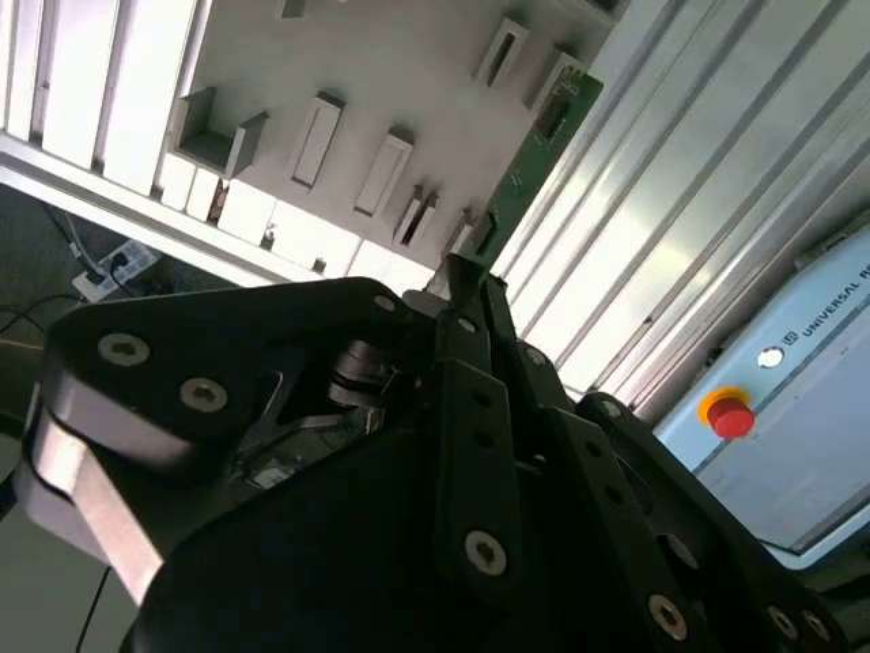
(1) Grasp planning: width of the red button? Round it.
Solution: approximately 3 centimetres
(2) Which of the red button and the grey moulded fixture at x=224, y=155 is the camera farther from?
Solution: the red button
